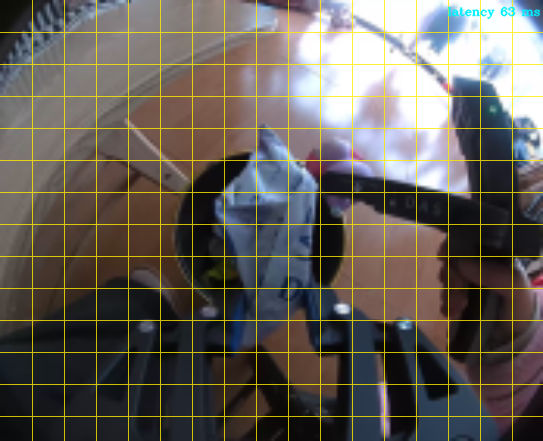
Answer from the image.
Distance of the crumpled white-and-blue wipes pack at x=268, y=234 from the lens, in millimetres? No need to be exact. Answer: around 91 millimetres
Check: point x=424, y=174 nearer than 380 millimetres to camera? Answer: no
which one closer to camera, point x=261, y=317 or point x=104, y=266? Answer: point x=261, y=317
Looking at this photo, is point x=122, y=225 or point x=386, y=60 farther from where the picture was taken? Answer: point x=386, y=60
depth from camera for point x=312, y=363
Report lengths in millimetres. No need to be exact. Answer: around 481 millimetres
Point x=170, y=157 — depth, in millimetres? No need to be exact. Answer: around 564 millimetres
